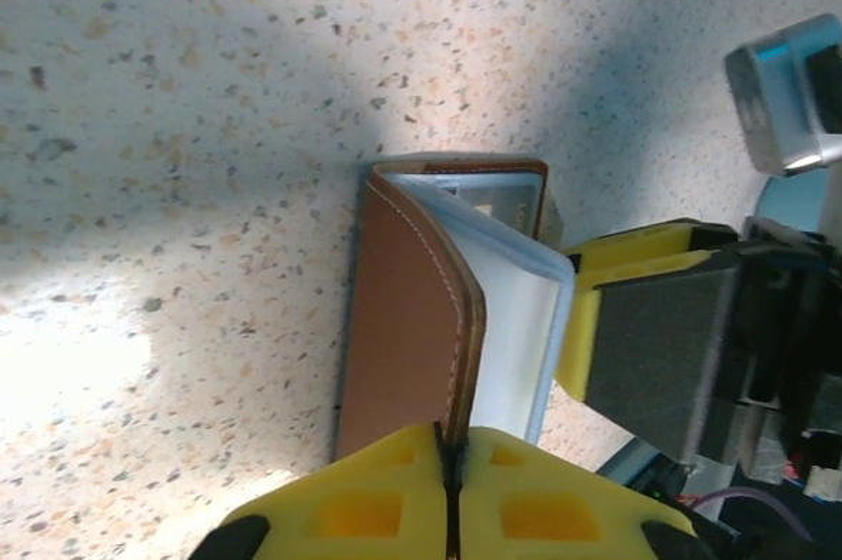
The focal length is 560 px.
What's the distance from my viewpoint to the brown leather cover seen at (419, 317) (millimeters)? Leave out the unit.
114
Hand frame: the brown leather cover's up/down offset from the tool axis (millimeters)?
up 9
If I wanted my jaws lined up with the brown leather cover, how far would I slide sideways (millimeters)?
left 7
